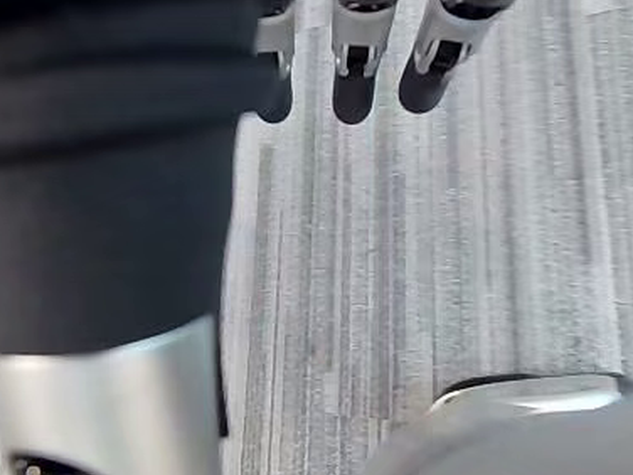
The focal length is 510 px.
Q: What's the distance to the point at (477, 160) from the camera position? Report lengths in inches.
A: Approximately 24.6 inches.
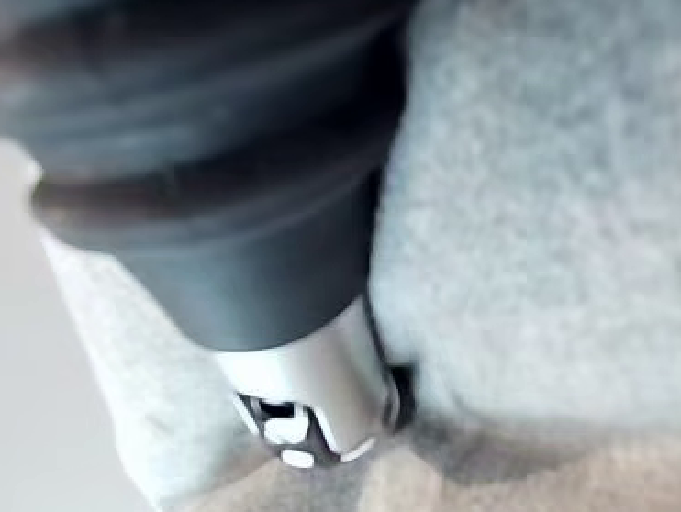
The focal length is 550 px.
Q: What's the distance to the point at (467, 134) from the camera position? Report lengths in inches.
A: Approximately 2.5 inches.
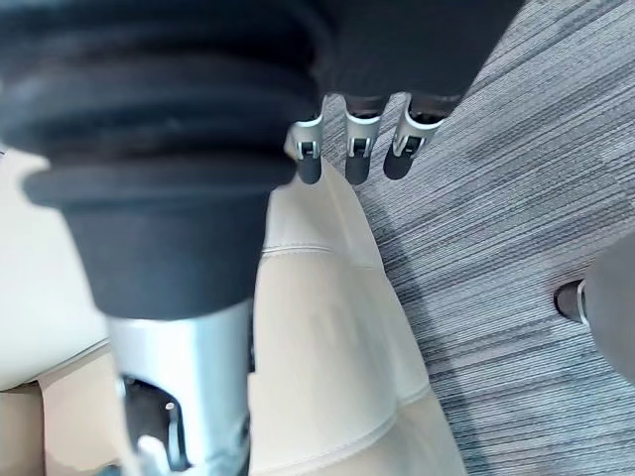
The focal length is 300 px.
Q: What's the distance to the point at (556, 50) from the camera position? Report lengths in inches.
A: Approximately 20.3 inches.
